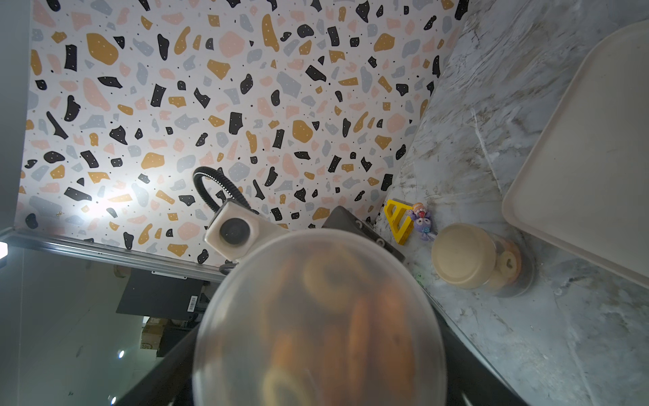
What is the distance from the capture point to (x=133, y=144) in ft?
1.959

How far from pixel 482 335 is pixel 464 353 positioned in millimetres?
382

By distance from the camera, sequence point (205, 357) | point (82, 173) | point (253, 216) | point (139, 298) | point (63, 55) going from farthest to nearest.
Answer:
1. point (139, 298)
2. point (82, 173)
3. point (63, 55)
4. point (253, 216)
5. point (205, 357)

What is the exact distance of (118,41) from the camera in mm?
531

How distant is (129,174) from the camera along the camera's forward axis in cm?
61.3

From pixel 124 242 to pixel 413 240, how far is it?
794mm

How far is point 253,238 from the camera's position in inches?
6.92

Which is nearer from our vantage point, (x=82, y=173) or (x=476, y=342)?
(x=476, y=342)

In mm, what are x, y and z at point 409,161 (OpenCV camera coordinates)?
(254, -106, 643)

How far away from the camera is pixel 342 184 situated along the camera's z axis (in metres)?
0.740

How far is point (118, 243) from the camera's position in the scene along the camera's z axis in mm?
649

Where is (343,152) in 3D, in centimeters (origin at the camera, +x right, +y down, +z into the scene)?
(7.6, -14.3, 70.9)

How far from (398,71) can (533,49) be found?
31.8 cm

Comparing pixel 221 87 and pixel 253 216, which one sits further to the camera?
pixel 221 87

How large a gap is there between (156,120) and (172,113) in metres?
0.045

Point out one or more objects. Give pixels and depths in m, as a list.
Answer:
- yellow triangle (398, 220): 0.599 m
- cream lid (463, 256): 0.300 m
- small purple toy (419, 221): 0.505 m

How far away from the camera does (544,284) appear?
0.996 feet

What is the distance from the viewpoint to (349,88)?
65.3 cm
